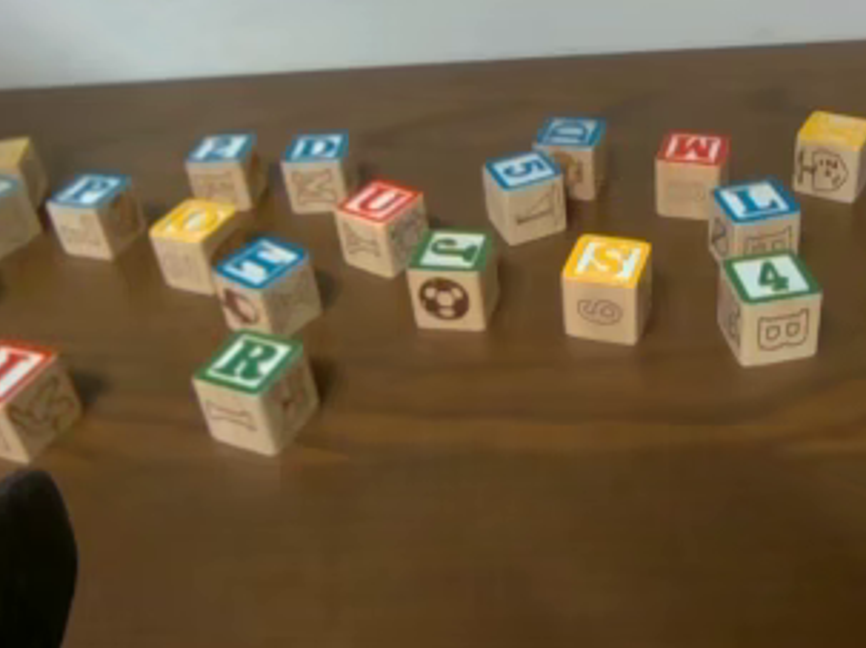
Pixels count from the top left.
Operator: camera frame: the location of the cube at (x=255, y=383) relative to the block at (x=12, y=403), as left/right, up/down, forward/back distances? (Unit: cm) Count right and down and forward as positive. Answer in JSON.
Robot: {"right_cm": 8.9, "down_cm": -0.9, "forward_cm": -0.8}
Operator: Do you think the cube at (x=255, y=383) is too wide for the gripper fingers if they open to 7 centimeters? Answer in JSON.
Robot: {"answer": false}
